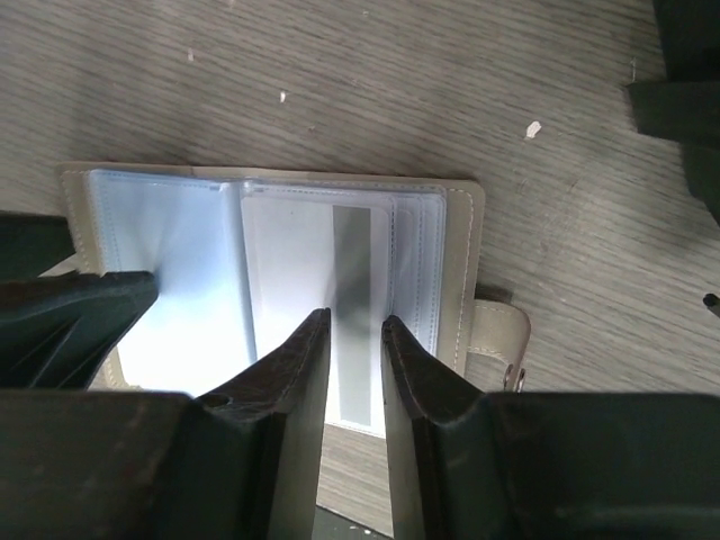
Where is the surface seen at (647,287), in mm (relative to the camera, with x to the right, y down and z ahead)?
(93, 6, 142)

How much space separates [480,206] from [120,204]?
0.134 m

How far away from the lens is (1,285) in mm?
116

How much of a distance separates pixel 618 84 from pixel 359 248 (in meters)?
0.090

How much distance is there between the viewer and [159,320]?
0.183 m

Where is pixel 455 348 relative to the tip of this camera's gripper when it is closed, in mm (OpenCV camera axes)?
(37, 10, 10)

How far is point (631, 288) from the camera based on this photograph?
14.3 centimetres

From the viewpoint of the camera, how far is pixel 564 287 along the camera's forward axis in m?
0.148

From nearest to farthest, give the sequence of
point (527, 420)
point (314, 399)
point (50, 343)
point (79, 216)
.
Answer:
point (527, 420) < point (314, 399) < point (50, 343) < point (79, 216)

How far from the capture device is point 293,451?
2.90 inches

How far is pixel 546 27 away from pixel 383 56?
0.047 metres

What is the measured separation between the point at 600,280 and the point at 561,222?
2.4cm

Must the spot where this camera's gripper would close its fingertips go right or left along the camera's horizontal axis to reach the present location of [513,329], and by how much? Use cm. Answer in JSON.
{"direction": "right", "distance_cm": 5.6}

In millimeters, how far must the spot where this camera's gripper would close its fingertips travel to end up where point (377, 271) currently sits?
19

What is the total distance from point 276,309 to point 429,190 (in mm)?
72

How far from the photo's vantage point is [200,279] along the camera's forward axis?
0.556ft

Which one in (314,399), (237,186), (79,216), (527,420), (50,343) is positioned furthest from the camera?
(79,216)

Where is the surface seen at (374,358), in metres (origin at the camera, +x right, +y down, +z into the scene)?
(0.005, 0.033, 0.165)

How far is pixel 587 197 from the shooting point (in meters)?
0.136

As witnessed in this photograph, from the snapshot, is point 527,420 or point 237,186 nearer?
point 527,420

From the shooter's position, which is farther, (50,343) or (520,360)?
(520,360)

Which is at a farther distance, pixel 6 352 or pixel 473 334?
pixel 473 334

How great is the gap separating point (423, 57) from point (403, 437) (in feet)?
0.360

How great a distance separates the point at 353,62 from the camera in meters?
0.136

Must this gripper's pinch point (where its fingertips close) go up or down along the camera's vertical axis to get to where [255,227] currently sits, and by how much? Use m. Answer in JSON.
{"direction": "up", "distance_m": 0.033}

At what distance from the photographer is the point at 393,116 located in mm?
140

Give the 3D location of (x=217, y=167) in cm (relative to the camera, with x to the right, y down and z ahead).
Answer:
(-5.2, -3.7, 15.8)
